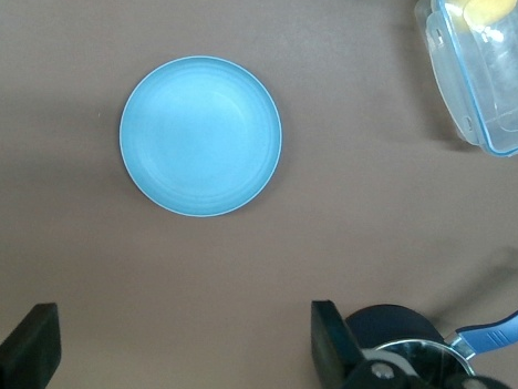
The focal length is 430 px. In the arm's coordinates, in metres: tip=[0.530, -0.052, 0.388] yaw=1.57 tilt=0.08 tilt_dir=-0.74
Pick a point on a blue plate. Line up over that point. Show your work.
Blue plate: pixel (200, 135)
Spot straight below the gripper: (219, 145)
Offset right in the picture: about -0.023 m
Offset up in the picture: about 0.013 m
Picture right, in the arm's axes = (cos(yaw), sin(yaw)) = (cos(1.57), sin(1.57)) = (0.001, 1.000)
Picture up, in the arm's axes = (-sin(yaw), cos(yaw)) = (-1.000, 0.001)
Move = offset right * picture right + offset up * picture up = -0.023 * (0.001, 1.000) + 0.013 * (-1.000, 0.001) = (-0.013, -0.023) m
Goal = tip + move = (0.530, -0.052) + (-0.013, -0.023) = (0.517, -0.075) m
Length of the move = sqrt((-0.013)^2 + (-0.023)^2) = 0.026 m
Lined up before moving (within 0.02 m)? 0.026 >= 0.02, so no
